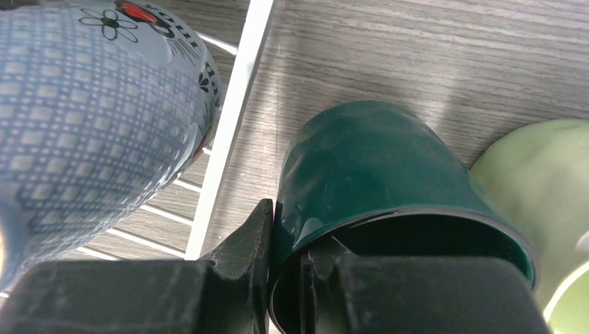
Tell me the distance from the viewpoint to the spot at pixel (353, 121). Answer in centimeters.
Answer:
Around 12.7 centimeters.
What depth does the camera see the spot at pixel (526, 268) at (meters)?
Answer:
0.101 meters from the camera.
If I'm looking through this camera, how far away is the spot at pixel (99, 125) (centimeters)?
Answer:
The camera is 6.7 centimeters from the spot at pixel (99, 125).
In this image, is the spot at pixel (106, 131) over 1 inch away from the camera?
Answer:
Yes.
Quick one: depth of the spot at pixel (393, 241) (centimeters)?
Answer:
Roughly 14.7 centimeters.
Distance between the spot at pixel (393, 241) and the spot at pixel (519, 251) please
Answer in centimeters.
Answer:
roughly 5.5 centimeters
